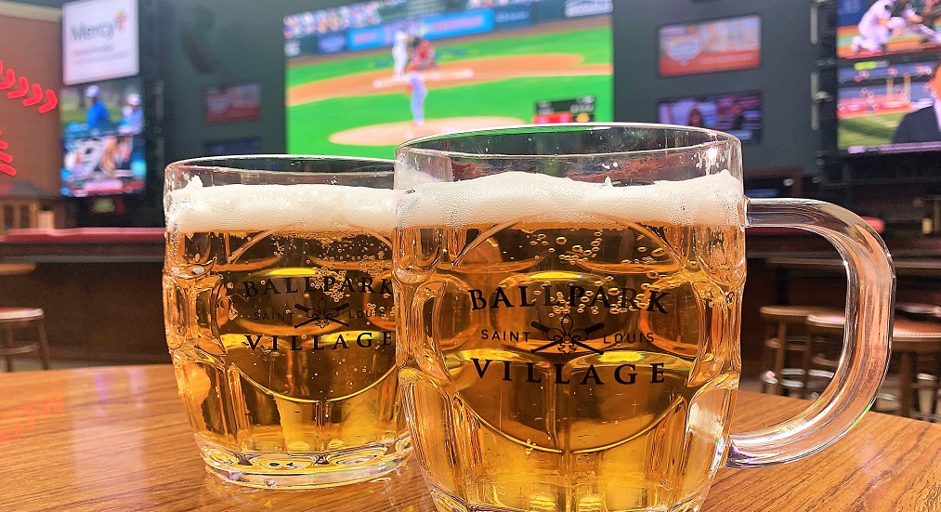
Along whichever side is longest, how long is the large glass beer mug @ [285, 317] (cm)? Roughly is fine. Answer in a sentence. In real life, the large glass beer mug @ [285, 317] is about 11 cm long.
